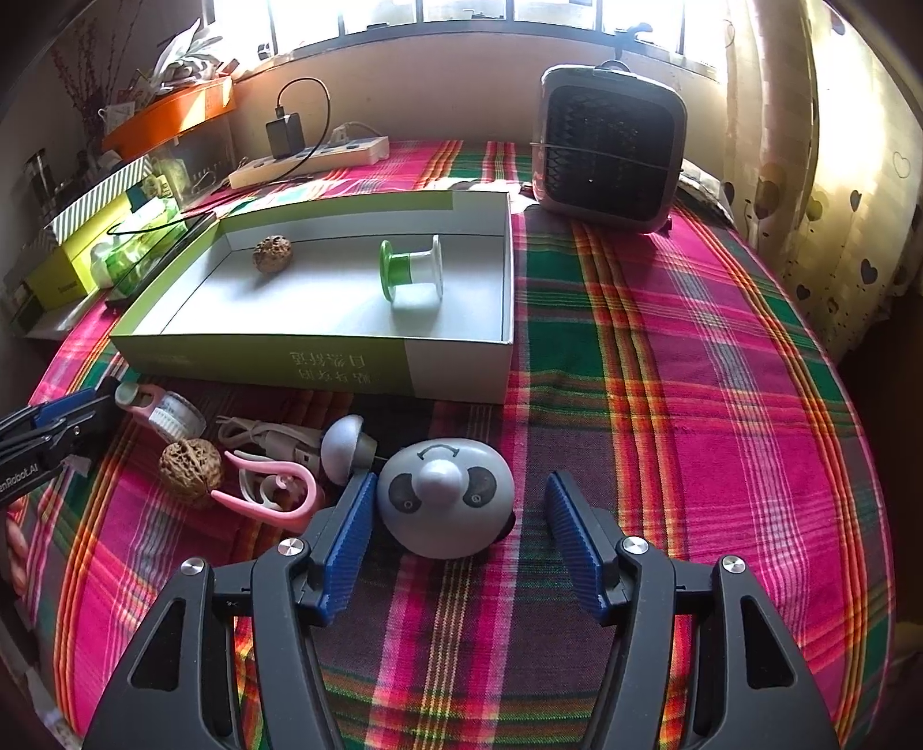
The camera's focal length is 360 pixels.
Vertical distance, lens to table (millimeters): 121
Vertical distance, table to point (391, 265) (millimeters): 25
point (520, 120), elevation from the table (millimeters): 34
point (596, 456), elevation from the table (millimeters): 0
